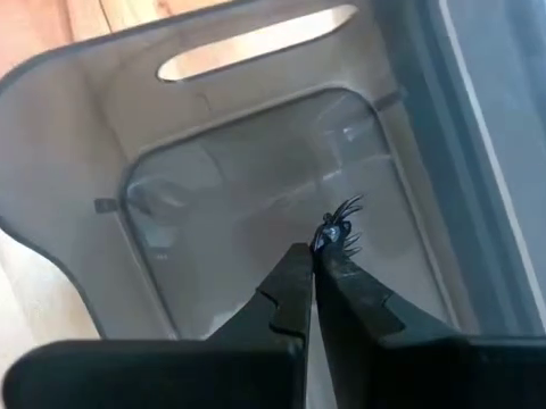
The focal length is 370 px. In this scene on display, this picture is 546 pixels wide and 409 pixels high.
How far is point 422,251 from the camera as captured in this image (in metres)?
0.182

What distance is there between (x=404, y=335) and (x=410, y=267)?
0.132 meters

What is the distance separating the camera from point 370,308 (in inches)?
2.68

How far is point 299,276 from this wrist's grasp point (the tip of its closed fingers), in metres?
0.028

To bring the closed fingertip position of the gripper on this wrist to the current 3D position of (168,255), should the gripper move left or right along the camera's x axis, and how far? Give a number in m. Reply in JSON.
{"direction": "left", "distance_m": 0.057}

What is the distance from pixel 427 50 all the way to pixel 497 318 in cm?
13.2

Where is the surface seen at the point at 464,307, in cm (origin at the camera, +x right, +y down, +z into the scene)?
(9.6, 5.2, 18.2)

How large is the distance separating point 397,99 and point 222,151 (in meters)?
0.090

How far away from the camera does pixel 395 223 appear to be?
0.589ft

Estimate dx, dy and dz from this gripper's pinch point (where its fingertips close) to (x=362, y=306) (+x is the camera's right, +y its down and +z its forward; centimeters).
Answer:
(0.3, 0.0, -4.0)

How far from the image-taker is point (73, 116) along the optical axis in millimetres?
148

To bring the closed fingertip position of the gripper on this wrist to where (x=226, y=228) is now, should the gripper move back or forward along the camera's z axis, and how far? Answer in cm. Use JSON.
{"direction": "forward", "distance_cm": 5.2}

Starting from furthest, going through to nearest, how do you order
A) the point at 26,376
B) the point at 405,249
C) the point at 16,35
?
1. the point at 405,249
2. the point at 16,35
3. the point at 26,376

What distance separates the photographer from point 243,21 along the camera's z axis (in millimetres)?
164

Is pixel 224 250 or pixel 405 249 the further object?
pixel 405 249

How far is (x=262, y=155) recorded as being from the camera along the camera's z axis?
0.540 ft

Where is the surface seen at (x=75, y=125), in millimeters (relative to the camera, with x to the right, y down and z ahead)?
(-78, -31, 148)

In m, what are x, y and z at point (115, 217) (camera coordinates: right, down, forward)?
(-0.063, 0.005, 0.151)

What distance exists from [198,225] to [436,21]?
0.143 meters

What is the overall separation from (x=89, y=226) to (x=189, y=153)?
4.9 cm

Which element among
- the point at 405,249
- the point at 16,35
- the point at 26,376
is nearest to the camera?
the point at 26,376

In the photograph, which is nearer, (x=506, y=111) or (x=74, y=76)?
(x=74, y=76)

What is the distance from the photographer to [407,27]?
17.1 cm

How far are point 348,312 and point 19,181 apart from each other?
13.6cm

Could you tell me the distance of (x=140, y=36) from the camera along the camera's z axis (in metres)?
0.154

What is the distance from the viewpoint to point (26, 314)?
5.63 inches

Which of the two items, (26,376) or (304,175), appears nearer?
(26,376)
